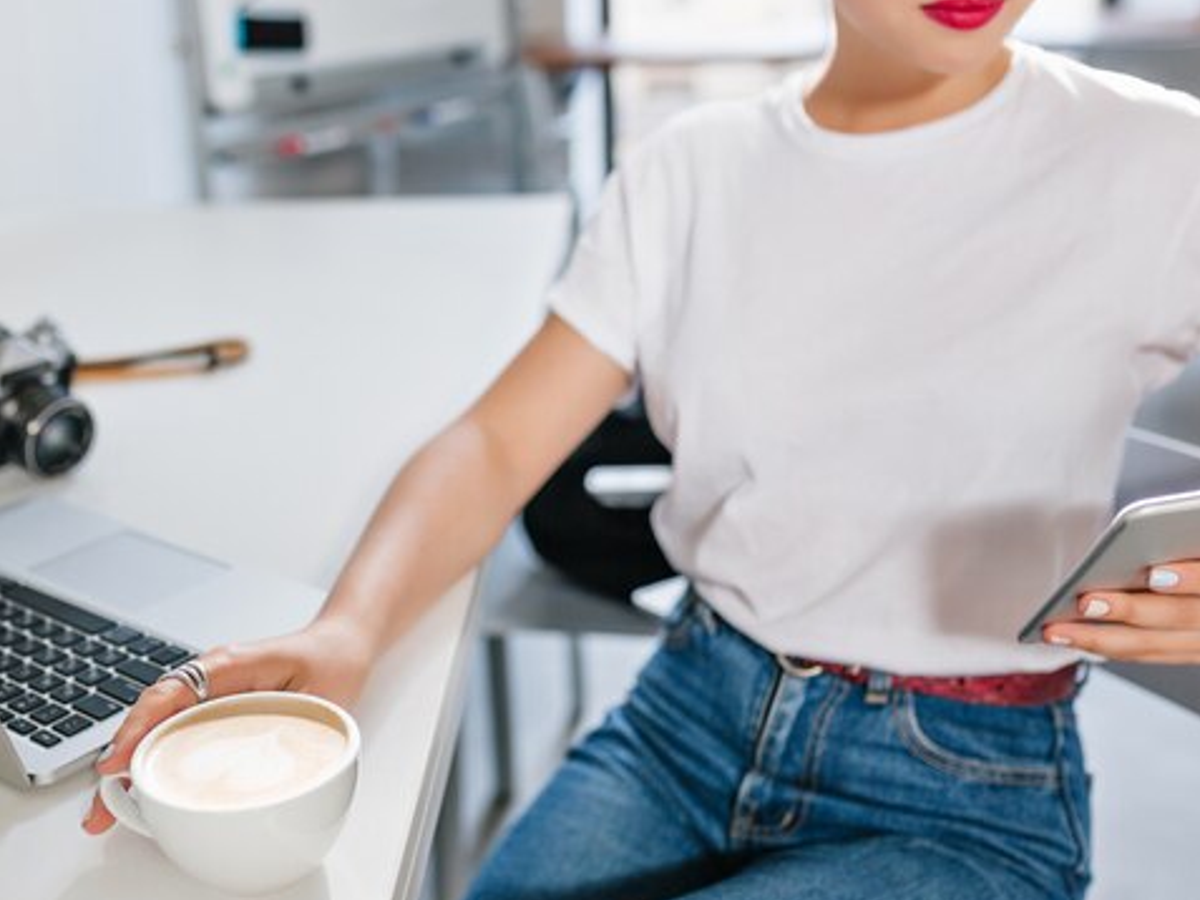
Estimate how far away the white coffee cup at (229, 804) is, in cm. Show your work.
Opposite edges: (97, 791), (356, 791)
True span ≈ 9.5 cm
Apparent span = 356 − 97 = 259 px
Focal length ≈ 1550 px
Distance from the camera = focal length × true span ÷ apparent span = 1550 × 9.5 ÷ 259 = 56.9 cm
